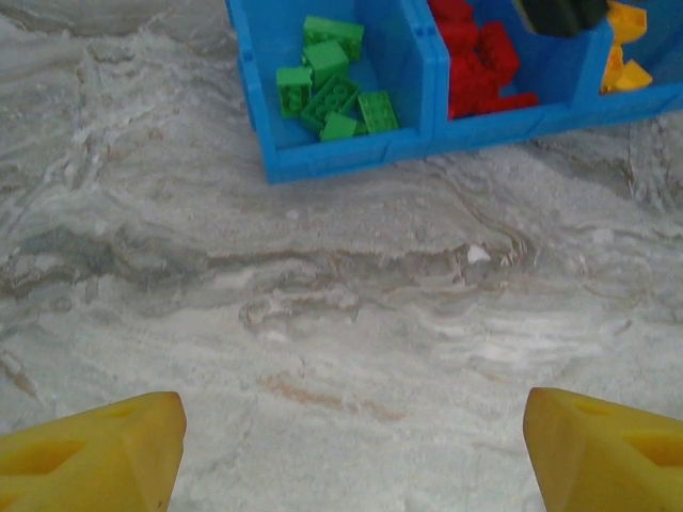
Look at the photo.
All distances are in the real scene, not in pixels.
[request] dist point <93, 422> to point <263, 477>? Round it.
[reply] 29 cm
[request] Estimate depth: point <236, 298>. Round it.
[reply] 37 cm
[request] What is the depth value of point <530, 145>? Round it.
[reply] 45 cm
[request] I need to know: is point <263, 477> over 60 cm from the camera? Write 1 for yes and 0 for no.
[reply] 0
